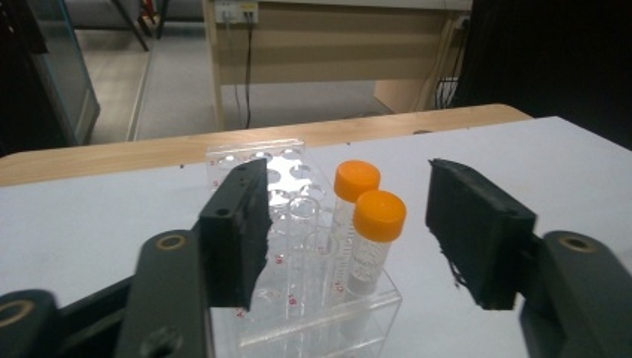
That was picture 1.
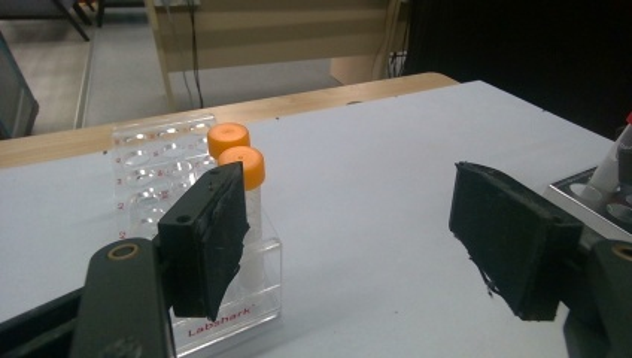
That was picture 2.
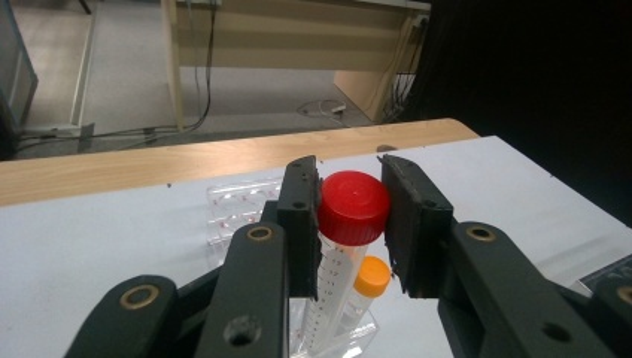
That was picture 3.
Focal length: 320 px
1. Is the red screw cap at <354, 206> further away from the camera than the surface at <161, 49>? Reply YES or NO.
NO.
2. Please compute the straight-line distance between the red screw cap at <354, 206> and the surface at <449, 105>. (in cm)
155
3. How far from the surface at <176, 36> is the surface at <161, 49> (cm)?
122
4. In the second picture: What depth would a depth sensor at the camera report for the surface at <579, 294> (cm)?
6
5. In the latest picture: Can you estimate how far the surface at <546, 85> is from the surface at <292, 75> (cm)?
171
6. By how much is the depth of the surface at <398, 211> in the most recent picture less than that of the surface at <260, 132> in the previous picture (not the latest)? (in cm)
31
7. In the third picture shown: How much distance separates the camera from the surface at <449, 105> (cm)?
149
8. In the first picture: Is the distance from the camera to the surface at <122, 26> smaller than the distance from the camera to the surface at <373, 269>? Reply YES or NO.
NO.
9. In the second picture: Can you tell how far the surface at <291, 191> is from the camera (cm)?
31
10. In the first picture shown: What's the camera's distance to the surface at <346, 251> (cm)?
16
